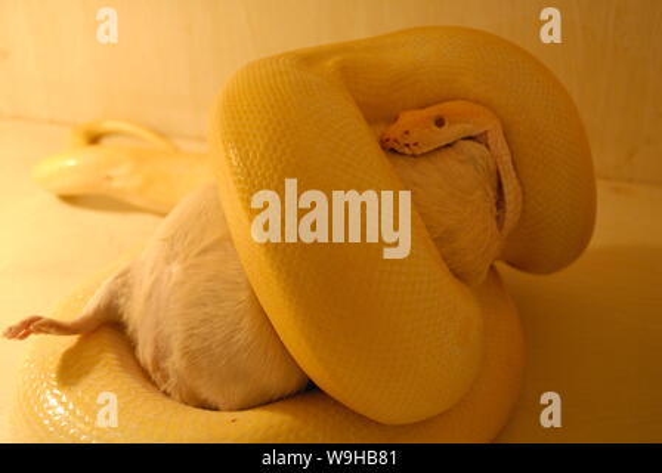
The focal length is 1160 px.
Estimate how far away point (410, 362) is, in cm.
54.7
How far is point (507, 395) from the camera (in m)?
0.63
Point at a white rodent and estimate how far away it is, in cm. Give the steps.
Location: (222, 303)
Endpoints: (5, 334), (497, 192)
Size in the image = √((497 − 5)² + (334 − 192)²) = 512 px
Actual size ≈ 26.0 cm
Depth = focal length × actual size ÷ size in the image = 1160 × 26.0 ÷ 512 = 58.9 cm
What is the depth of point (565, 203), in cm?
64.1
